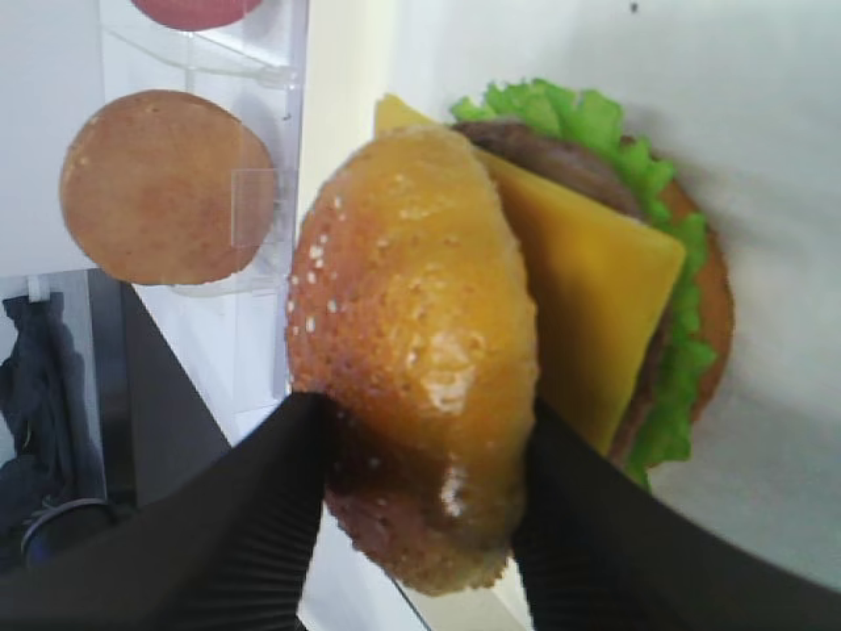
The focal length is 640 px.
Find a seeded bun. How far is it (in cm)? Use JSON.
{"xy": [410, 327], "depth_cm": 9.4}
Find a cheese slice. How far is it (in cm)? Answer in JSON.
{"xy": [602, 270], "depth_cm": 11.3}
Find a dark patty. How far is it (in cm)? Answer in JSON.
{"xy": [565, 163], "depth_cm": 12.5}
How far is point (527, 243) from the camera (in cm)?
12.4
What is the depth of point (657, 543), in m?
0.071
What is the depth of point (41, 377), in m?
1.175
